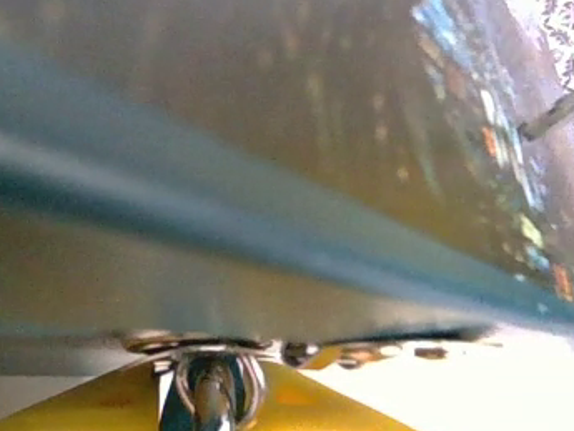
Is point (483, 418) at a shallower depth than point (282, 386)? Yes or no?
No
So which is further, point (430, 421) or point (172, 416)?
Point (430, 421)
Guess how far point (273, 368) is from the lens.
0.087m
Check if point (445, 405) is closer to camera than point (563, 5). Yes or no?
Yes
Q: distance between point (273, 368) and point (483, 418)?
0.228m
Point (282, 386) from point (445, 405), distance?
0.185m
